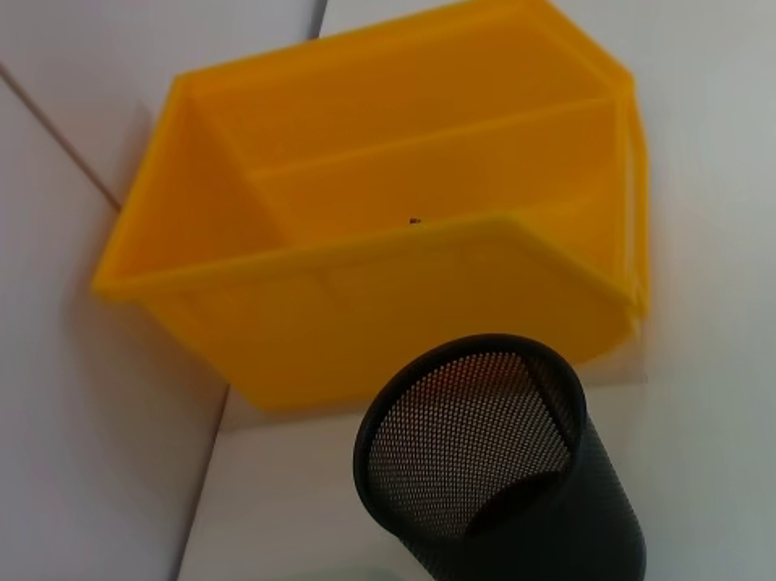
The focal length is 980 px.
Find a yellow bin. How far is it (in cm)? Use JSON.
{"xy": [389, 271], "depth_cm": 39.2}
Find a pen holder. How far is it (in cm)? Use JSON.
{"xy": [501, 499], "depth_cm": 41.9}
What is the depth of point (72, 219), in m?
0.433
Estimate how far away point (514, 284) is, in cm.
39.2
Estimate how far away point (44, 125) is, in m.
0.424
